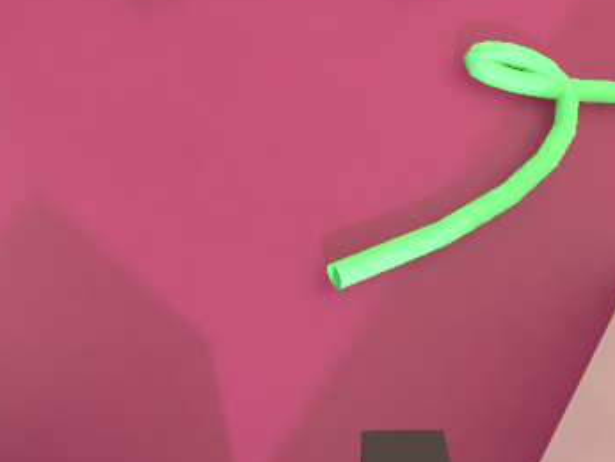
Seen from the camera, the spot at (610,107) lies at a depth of 0.255 m.
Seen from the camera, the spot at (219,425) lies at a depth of 0.191 m.
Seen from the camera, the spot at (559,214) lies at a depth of 0.238 m.
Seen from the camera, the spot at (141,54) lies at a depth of 0.206 m.
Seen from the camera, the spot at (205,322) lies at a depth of 0.195 m.
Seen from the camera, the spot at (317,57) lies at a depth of 0.223 m.
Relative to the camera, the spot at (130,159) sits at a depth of 0.198 m.
